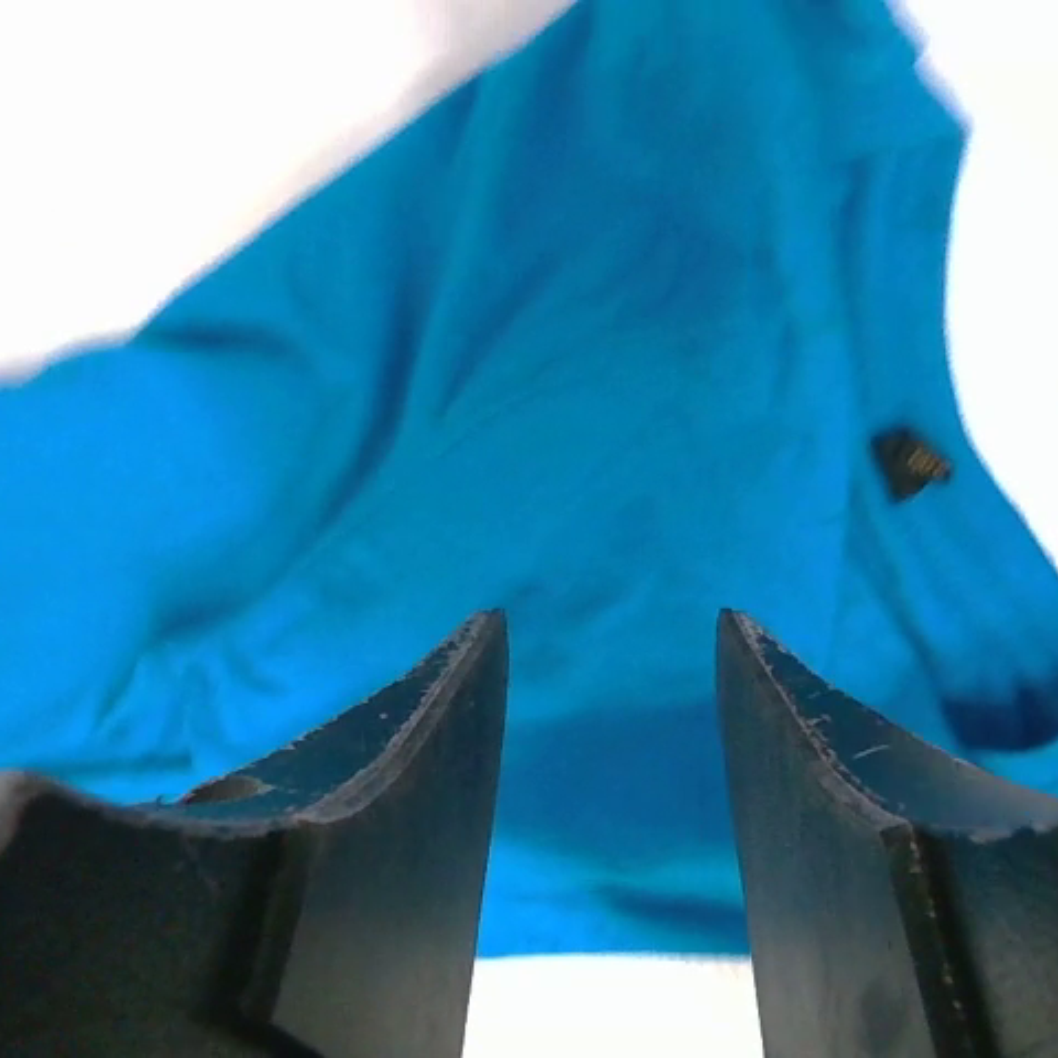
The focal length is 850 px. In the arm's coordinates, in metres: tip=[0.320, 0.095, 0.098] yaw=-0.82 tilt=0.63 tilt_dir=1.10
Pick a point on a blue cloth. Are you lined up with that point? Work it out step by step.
Blue cloth: at (565, 369)
Going straight down, the gripper lands at: (677, 506)
Offset right in the picture: about -0.029 m
Offset up in the picture: about 0.035 m
Picture right, in the arm's axes = (cos(yaw), sin(yaw)) = (cos(-0.82), sin(-0.82)) = (0.682, -0.731)
Picture up, in the arm's axes = (-sin(yaw), cos(yaw)) = (0.731, 0.682)
Move = offset right * picture right + offset up * picture up = -0.029 * (0.682, -0.731) + 0.035 * (0.731, 0.682) = (0.006, 0.045) m
Goal = tip + move = (0.320, 0.095) + (0.006, 0.045) = (0.326, 0.140) m
Distance to move = sqrt(0.006^2 + 0.045^2) = 0.045 m
Lined up (within 0.02 m)? 0.045 >= 0.02, so no
